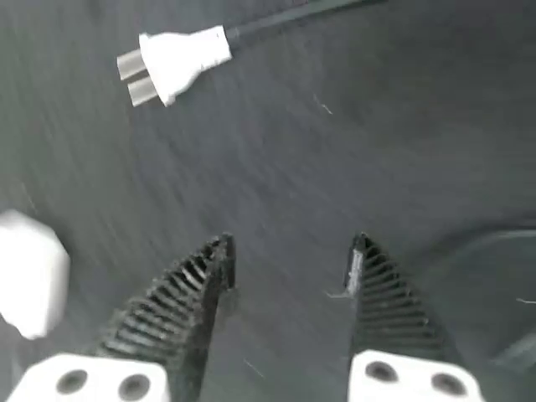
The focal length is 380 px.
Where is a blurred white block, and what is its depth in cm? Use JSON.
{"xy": [29, 272], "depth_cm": 20.6}
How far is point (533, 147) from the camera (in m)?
0.165
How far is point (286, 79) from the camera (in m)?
0.177
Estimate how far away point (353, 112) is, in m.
0.175
